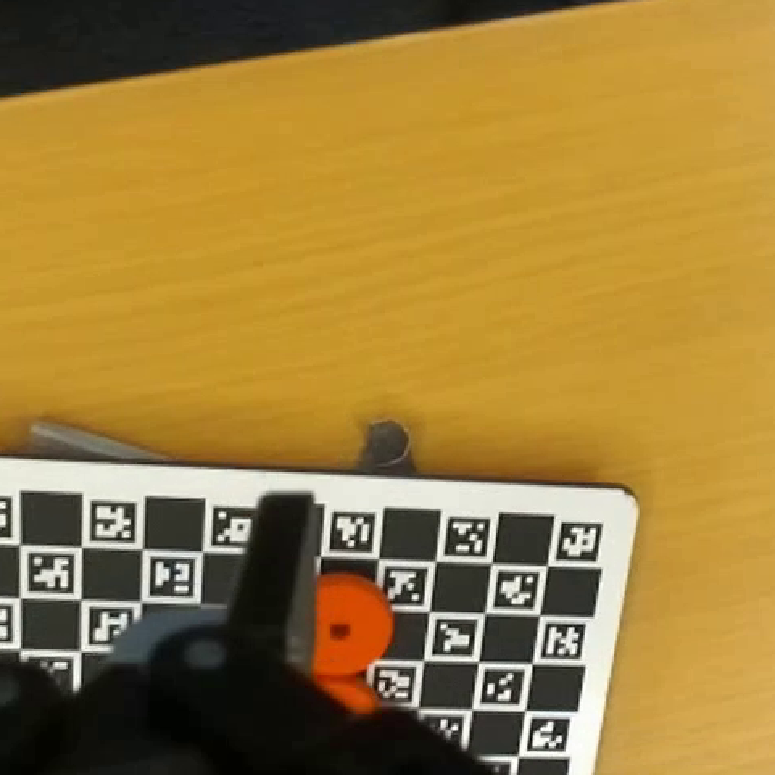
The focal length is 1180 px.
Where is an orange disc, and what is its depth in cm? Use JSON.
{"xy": [353, 617], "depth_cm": 40.2}
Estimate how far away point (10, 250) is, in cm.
38.6
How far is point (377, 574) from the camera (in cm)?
40.9
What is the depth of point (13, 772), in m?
0.097
